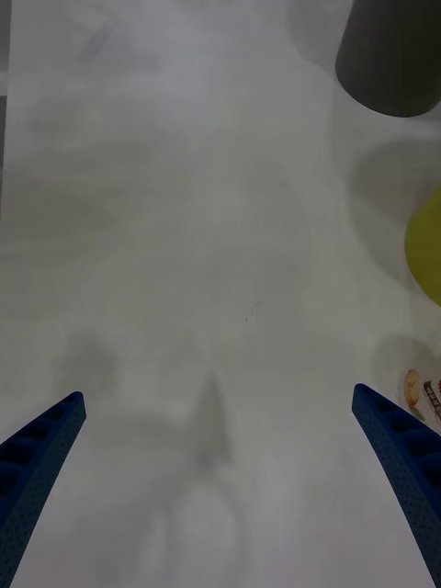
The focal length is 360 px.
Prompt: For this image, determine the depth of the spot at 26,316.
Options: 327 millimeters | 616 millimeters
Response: 327 millimeters

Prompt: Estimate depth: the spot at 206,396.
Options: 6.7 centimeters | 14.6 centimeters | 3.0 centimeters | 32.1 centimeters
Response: 32.1 centimeters

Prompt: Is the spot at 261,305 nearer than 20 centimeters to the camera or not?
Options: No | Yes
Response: No

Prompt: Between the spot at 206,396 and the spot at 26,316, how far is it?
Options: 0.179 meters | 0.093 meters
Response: 0.179 meters

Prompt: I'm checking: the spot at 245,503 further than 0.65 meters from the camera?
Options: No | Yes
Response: No

